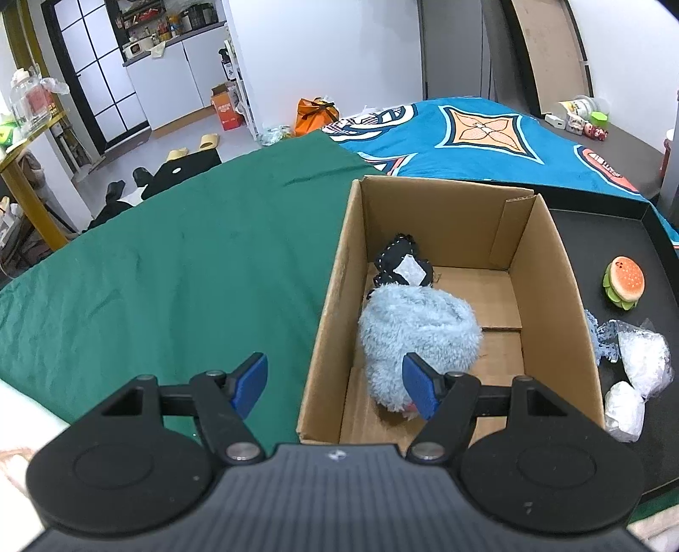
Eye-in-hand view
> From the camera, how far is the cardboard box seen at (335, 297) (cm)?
16.9 cm from the camera.
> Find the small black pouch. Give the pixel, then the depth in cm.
(403, 266), 24.9 cm
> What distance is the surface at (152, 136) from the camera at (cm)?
I'd say 216.7 cm.
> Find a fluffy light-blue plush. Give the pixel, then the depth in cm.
(418, 336), 16.8 cm
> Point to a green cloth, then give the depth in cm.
(170, 263), 38.2 cm
